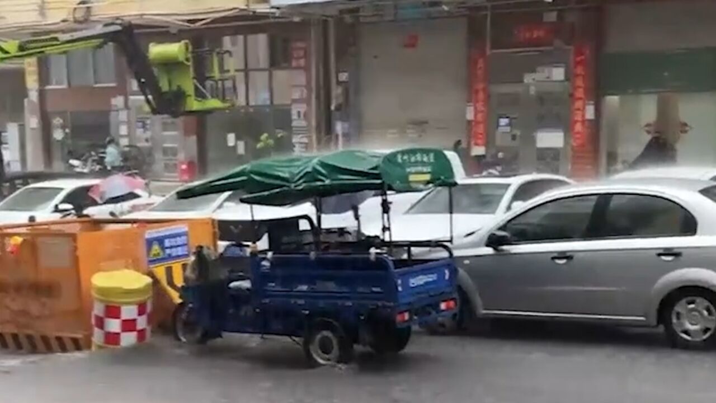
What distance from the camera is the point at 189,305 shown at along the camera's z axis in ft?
34.7

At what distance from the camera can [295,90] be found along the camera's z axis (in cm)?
2567

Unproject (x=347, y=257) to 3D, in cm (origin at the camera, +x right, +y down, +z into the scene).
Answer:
(-9, 47, 921)

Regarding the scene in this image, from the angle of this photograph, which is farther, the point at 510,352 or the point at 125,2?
the point at 125,2

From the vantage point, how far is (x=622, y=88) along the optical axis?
22.1m

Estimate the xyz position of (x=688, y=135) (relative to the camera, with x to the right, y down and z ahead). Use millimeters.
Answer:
(6437, -1292, 21594)

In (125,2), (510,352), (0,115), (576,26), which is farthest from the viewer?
(0,115)

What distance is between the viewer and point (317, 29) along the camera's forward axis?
25.1 meters

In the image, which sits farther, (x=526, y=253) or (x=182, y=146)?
(x=182, y=146)

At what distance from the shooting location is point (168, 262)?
38.0 ft

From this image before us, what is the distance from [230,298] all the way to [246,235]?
3468 millimetres

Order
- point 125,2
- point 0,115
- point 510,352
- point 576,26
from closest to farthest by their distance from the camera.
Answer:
point 510,352 → point 576,26 → point 125,2 → point 0,115

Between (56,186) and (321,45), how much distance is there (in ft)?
31.1

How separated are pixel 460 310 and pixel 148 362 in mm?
2973

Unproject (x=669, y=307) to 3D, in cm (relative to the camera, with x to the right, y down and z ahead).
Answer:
(268, 91, 954)

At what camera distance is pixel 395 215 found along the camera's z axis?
1380cm

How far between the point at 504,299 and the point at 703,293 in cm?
186

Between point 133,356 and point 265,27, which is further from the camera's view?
point 265,27

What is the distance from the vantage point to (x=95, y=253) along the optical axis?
10.9 metres

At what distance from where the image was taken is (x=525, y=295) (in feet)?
33.6

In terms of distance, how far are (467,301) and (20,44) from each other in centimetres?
989

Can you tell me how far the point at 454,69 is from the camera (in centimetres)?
2389

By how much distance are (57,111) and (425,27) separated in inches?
444
